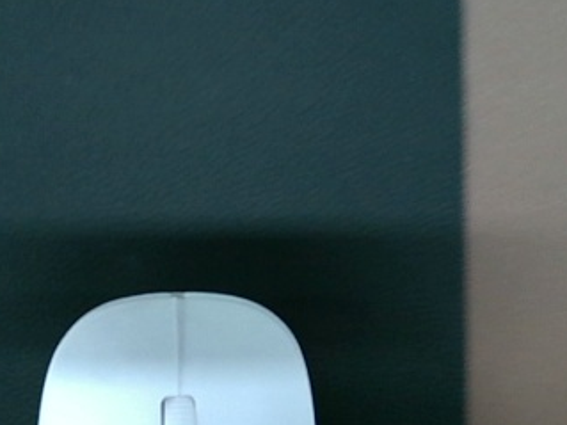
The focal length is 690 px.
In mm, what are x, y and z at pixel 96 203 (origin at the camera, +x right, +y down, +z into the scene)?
(-46, -2, 166)

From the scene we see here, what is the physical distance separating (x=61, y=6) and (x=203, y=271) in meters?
0.07

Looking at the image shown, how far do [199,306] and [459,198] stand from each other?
0.232ft

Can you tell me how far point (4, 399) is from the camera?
16.8 centimetres

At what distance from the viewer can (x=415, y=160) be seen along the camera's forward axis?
17.2cm

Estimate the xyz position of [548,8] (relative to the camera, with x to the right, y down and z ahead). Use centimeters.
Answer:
(6.3, -4.8, 17.2)

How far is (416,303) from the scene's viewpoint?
175 millimetres

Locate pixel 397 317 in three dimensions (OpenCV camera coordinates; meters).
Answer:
(0.028, 0.027, 0.175)

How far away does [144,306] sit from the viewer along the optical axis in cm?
14.4

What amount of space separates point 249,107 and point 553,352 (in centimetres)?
9.9

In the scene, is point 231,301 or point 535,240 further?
point 535,240

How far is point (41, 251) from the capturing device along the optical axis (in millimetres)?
166

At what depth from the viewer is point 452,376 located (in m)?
0.18

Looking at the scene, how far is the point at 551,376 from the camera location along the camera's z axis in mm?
180

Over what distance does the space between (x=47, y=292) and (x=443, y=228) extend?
99 millimetres

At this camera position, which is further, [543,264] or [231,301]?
[543,264]

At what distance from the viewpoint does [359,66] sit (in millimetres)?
169

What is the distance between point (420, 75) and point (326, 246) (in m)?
0.05

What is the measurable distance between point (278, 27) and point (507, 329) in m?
0.09

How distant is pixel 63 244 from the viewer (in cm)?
16.6
